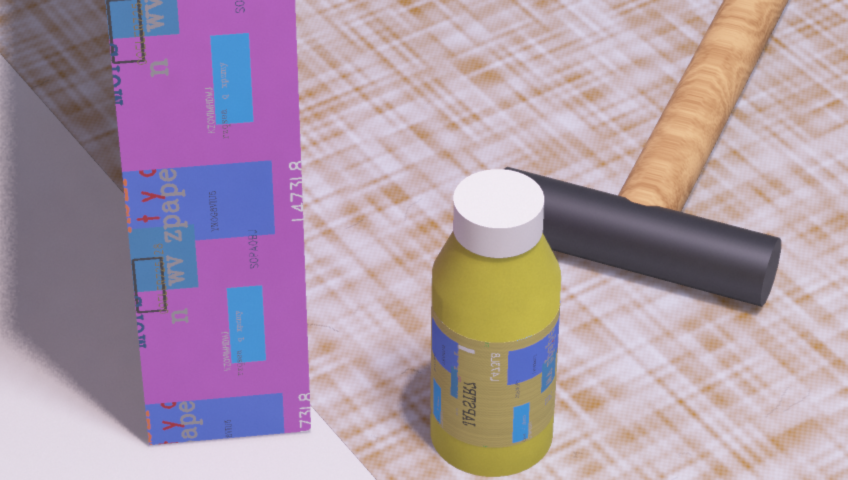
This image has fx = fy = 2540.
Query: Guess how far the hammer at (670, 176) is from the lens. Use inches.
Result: 38.8 inches
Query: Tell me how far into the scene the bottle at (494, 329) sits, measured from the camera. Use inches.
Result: 33.5 inches
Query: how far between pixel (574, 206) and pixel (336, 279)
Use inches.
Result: 3.8 inches
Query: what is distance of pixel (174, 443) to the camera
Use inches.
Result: 35.9 inches
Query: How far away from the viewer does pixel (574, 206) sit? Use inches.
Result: 38.2 inches
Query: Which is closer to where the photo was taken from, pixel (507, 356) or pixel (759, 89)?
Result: pixel (507, 356)
